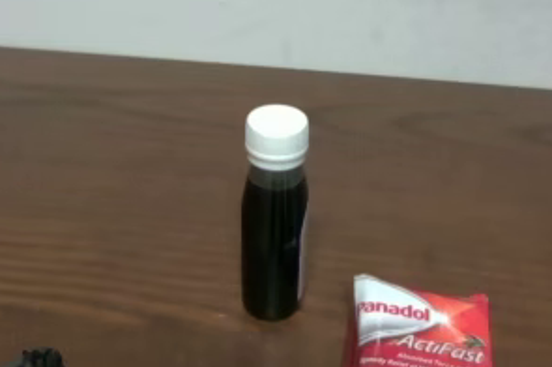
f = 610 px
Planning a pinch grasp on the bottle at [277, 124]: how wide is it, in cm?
3.1 cm.

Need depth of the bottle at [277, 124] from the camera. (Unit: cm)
28.0 cm.

